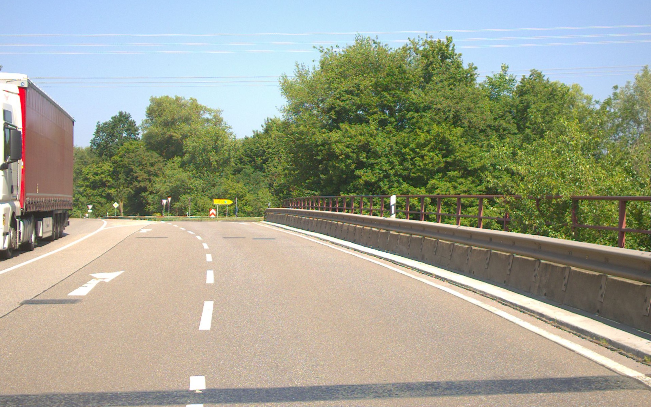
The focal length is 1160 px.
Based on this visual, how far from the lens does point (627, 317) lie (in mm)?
11844

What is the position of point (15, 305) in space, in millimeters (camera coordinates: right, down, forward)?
(-3866, 1325, 14609)

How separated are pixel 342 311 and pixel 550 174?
18.4ft

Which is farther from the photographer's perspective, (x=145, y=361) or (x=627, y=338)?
(x=627, y=338)

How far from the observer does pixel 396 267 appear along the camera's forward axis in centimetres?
2138

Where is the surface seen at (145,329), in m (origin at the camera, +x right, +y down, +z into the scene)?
(-1.87, 1.36, 12.22)

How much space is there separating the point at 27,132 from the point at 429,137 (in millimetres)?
38116

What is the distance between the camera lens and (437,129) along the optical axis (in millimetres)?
62316

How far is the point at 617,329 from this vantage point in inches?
457

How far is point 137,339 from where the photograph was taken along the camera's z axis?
1137 centimetres

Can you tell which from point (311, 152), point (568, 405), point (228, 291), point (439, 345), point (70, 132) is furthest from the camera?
point (311, 152)

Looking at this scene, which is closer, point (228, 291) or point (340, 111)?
point (228, 291)

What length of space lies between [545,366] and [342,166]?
52753 millimetres

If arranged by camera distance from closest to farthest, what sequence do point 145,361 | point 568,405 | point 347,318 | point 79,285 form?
point 568,405, point 145,361, point 347,318, point 79,285

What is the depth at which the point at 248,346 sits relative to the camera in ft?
35.6

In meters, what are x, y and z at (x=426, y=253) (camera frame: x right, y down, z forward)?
(2.07, 1.08, 23.43)

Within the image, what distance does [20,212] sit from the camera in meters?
24.5

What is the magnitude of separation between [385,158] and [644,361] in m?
51.2

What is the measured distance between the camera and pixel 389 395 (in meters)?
8.47

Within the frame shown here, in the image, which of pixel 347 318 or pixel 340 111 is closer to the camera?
pixel 347 318

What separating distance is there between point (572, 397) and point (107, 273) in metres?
12.7

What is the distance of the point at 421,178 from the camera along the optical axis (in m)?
66.0

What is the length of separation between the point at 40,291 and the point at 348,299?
452 centimetres
